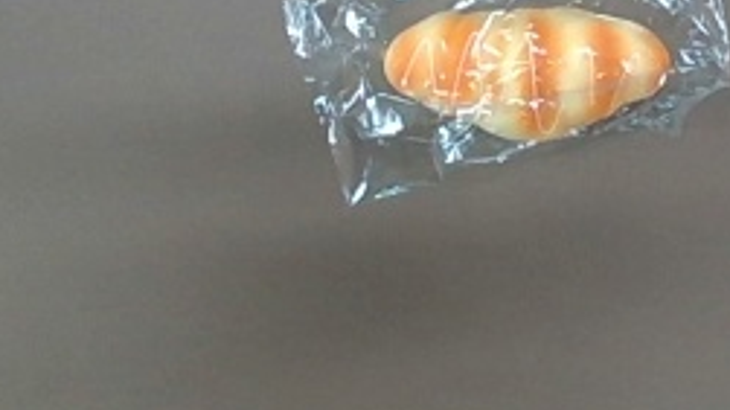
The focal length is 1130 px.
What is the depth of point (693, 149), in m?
0.547
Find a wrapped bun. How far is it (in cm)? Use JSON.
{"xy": [524, 71], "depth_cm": 50.7}
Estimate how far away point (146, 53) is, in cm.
53.1
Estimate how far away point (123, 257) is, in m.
0.547
